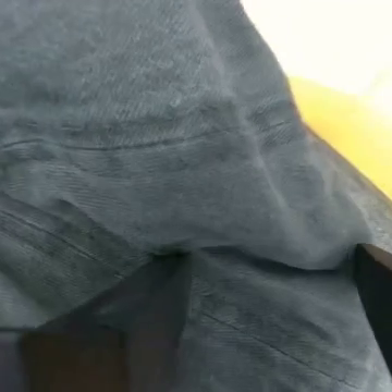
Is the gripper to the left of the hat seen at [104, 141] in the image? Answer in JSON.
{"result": false}
